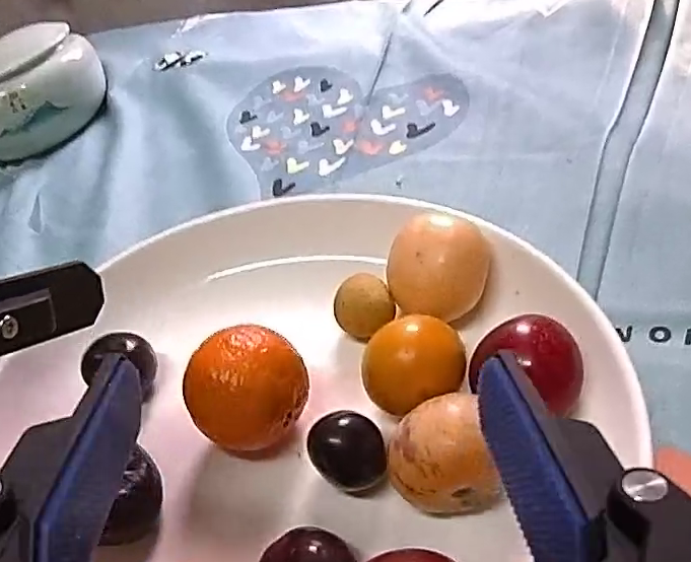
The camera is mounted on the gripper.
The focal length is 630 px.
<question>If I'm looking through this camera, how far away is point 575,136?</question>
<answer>Close to 334mm.</answer>
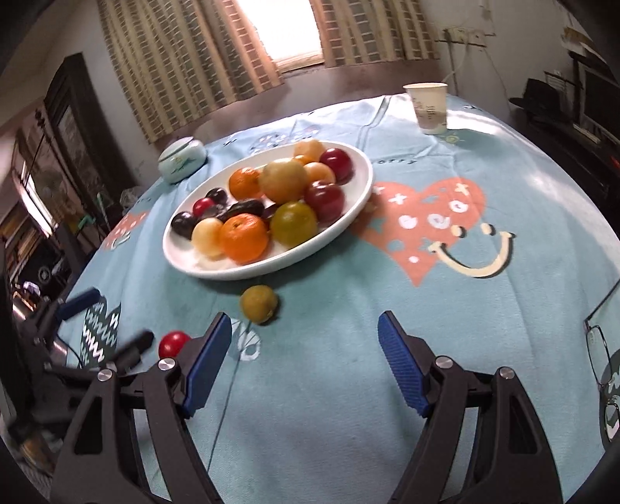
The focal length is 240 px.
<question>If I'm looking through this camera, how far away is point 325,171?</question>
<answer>Close to 237mm.</answer>
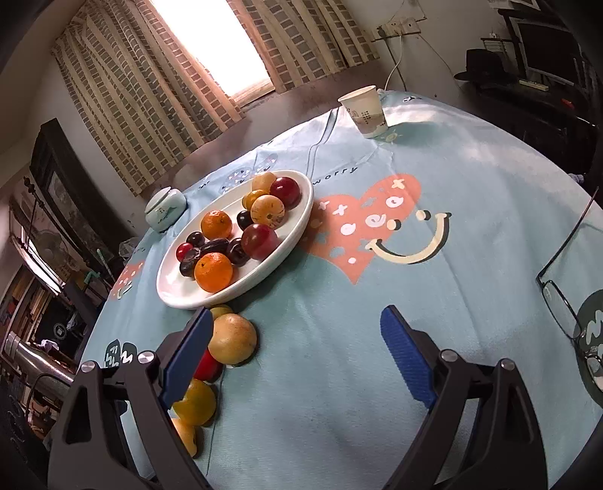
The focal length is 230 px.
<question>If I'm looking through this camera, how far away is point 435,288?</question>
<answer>Close to 141mm.</answer>
